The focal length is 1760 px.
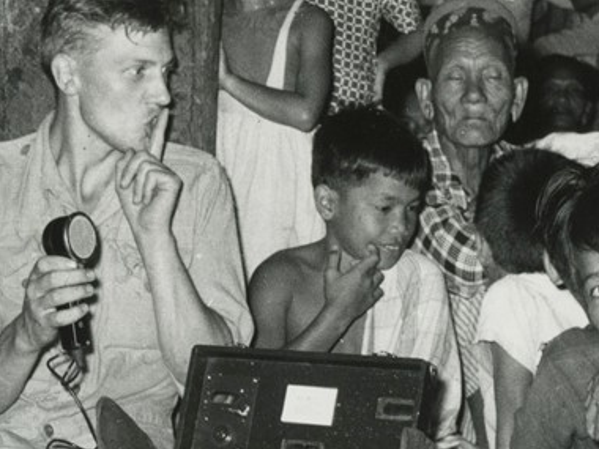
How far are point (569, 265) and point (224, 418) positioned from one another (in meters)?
0.79

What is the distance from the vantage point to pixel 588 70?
21.9ft

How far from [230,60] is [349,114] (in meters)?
0.54

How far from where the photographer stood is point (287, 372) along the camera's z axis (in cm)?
361

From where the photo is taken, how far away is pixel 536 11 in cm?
833

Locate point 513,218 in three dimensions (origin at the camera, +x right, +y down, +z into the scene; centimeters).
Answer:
(53, -2, 452)

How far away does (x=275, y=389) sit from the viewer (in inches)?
142

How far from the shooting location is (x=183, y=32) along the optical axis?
4.27 meters

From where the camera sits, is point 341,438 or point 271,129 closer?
point 341,438

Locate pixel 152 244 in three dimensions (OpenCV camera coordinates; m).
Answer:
(-0.30, 0.04, 3.61)

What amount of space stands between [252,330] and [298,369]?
23cm

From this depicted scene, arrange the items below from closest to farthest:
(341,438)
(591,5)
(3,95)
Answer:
(341,438) < (3,95) < (591,5)

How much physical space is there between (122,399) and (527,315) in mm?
1028

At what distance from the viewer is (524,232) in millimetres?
4492

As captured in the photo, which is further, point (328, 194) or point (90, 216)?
point (328, 194)

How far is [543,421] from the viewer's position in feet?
12.9

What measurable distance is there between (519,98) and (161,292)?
1.77 meters

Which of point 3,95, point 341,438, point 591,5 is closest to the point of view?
point 341,438

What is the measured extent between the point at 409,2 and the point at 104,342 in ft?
7.02

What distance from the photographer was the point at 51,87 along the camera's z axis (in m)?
4.25

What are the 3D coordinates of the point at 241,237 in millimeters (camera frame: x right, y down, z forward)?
(-158, 35, 4831)

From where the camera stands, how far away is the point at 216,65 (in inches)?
172
